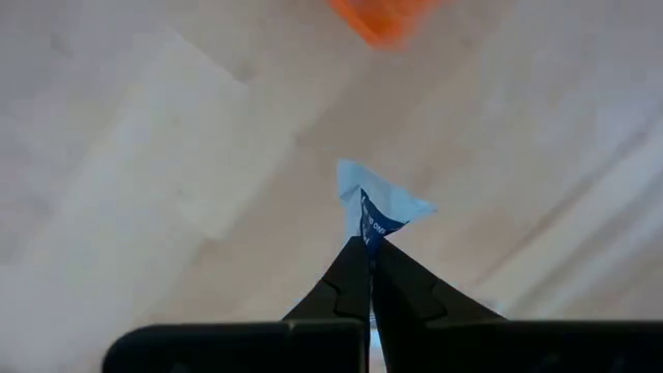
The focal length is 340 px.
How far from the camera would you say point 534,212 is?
0.850 feet

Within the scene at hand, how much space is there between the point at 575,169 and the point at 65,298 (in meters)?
0.386

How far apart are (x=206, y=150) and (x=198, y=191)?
2.9cm

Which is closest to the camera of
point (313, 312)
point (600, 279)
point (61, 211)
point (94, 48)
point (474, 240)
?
point (313, 312)

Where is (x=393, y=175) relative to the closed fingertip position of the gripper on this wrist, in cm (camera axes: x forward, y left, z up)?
(12.5, -3.1, 2.9)

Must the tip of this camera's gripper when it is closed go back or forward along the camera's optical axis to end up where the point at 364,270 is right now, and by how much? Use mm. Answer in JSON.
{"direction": "back", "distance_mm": 31}

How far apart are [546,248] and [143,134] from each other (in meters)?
0.310

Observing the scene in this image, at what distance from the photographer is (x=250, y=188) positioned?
0.225m

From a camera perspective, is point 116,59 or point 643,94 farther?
point 643,94

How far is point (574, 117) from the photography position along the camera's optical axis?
9.19 inches

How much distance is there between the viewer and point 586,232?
0.893ft

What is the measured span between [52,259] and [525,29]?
1.138 feet

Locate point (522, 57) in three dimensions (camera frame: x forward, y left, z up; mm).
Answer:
(214, -121, 85)

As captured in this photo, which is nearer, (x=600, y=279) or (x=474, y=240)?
(x=474, y=240)

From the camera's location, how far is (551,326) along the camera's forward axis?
0.034 meters

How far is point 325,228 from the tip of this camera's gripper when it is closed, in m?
0.134

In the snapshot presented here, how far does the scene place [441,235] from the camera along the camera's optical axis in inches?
10.10

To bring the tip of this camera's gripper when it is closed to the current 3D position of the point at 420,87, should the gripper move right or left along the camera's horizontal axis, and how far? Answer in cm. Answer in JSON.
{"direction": "right", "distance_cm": 4.5}

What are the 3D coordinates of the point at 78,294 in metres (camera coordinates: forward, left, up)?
(0.239, 0.185, -0.075)

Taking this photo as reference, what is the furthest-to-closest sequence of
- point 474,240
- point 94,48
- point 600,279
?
point 600,279 > point 474,240 > point 94,48

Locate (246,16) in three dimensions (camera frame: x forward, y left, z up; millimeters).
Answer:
(188, 50, 98)

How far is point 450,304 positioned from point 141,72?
206 millimetres

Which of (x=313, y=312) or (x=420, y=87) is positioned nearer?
(x=313, y=312)

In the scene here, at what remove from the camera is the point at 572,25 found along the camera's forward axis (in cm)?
21.0

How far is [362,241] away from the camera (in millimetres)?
101

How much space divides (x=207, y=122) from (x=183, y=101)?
18 mm

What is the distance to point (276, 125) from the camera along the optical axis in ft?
0.695
